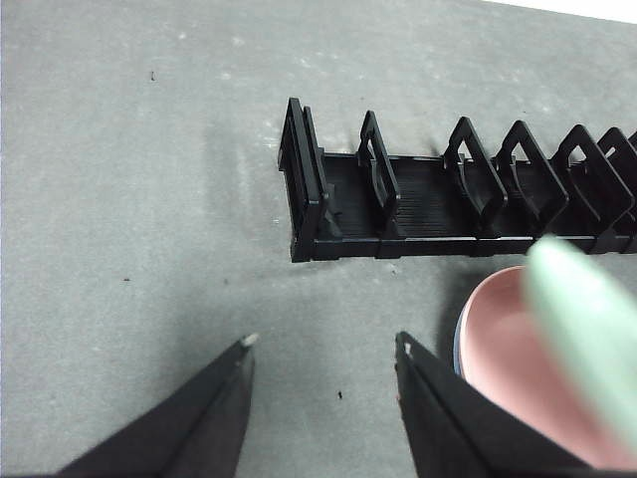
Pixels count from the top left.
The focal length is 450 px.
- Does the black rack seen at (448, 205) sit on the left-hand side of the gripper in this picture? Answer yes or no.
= No.
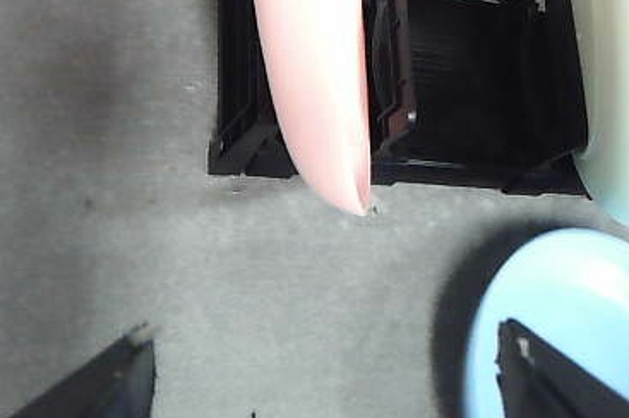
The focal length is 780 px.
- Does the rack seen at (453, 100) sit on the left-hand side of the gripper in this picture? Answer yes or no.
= No.
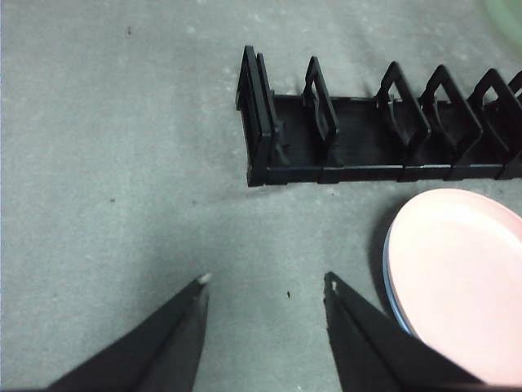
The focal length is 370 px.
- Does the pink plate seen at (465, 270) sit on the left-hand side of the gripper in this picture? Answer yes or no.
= No.
